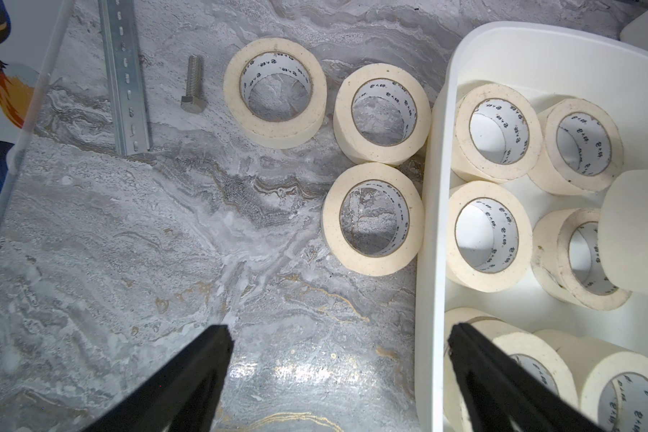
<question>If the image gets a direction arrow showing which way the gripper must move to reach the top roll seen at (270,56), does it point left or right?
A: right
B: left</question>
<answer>B: left</answer>
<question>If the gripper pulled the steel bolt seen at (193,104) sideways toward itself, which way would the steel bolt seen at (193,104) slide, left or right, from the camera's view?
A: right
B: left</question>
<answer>A: right</answer>
